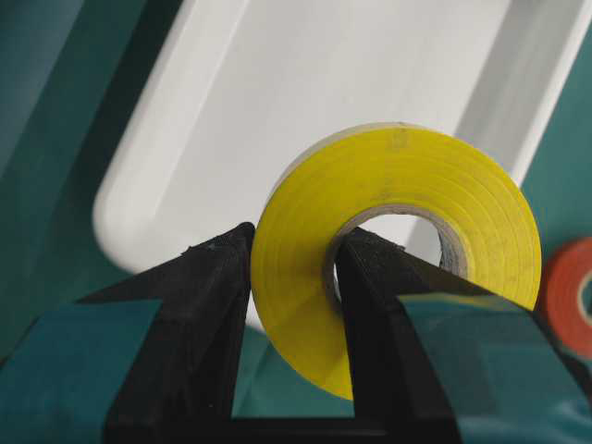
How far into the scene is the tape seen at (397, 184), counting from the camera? 137 millimeters
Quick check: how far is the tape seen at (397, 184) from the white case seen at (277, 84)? 264 millimeters
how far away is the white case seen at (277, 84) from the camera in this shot 387 millimeters
